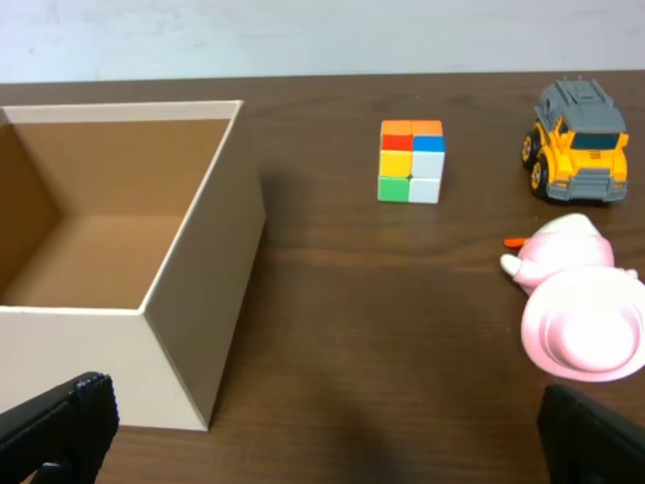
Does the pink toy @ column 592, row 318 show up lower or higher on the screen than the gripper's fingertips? Higher
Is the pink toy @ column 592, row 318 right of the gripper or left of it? Right
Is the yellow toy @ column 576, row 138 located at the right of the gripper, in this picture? Yes
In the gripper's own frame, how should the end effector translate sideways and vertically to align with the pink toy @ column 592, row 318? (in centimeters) Right: 13.2cm, down: 5.2cm
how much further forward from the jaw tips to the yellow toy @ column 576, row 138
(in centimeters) ~26.3cm
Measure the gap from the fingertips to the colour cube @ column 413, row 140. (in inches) ~11.5in
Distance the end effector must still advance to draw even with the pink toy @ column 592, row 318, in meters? ~0.117m
